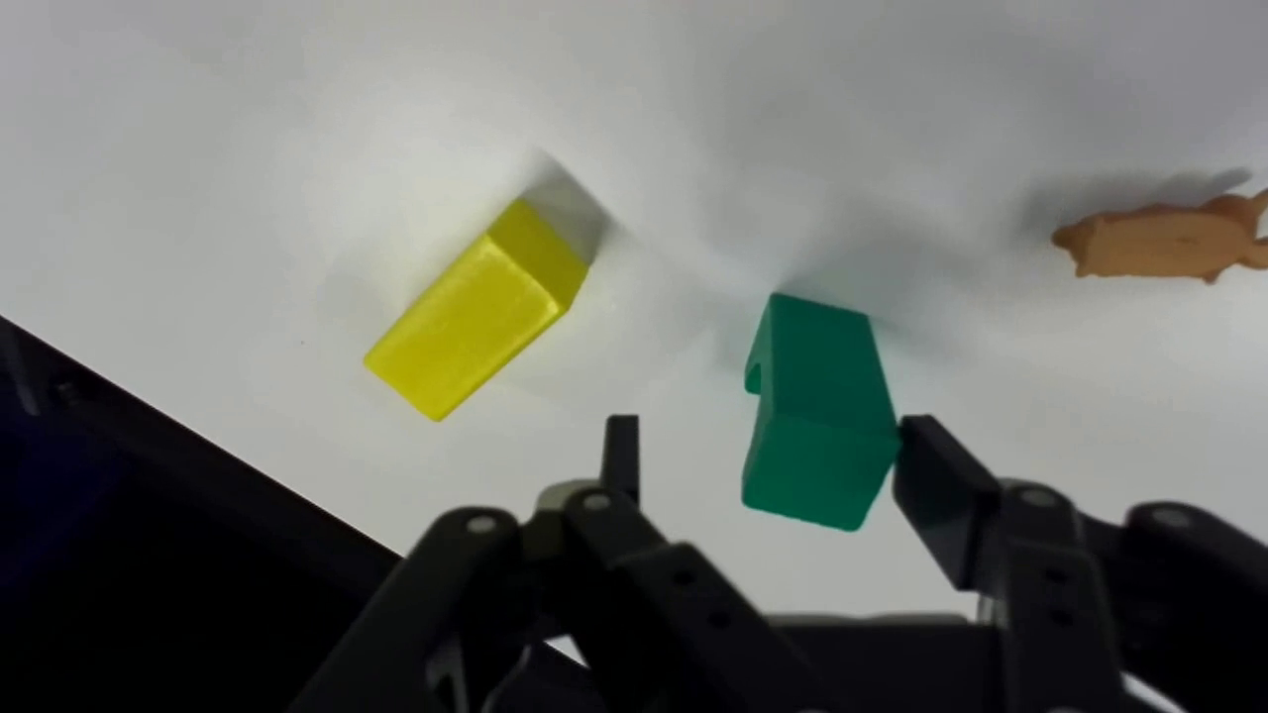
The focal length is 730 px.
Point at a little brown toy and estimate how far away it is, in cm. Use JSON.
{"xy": [1160, 241], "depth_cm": 17.5}
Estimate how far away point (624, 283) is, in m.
0.217
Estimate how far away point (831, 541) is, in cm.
26.0
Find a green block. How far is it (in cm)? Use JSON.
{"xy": [825, 432], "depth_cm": 16.2}
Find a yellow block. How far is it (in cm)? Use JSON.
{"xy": [508, 285], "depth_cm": 18.8}
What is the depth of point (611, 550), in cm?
10.7
